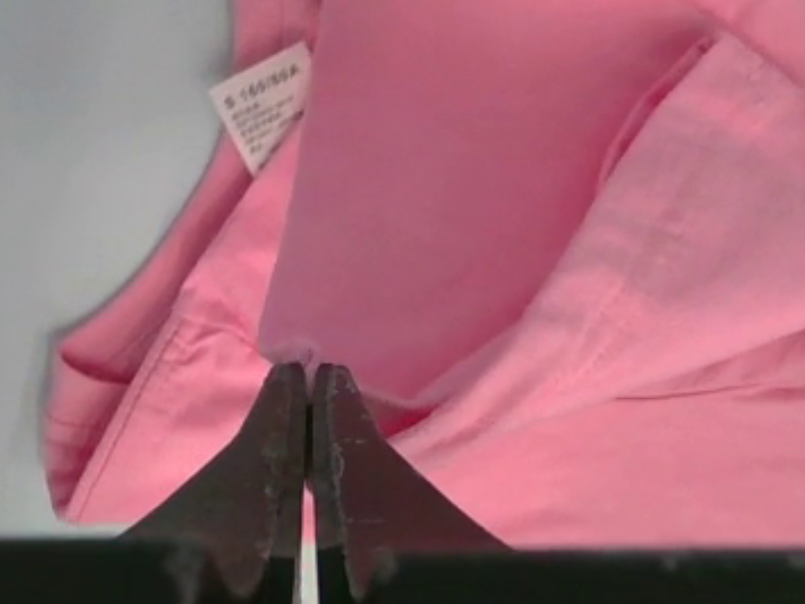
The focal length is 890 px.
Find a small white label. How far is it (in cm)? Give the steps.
Position in the image: (259, 103)
Opposite edges: (230, 132), (307, 91)
Size in the image = √((307 - 230)² + (132 - 91)²) = 87 px
Physical size ≈ 2.5 cm
Depth = focal length × physical size / size in the image = 890 × 2.5 / 87 = 25.6 cm
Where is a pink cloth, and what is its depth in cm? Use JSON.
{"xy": [647, 198], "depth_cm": 25.2}
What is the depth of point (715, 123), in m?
0.255
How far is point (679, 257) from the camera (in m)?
0.250
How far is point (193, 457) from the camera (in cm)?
28.1
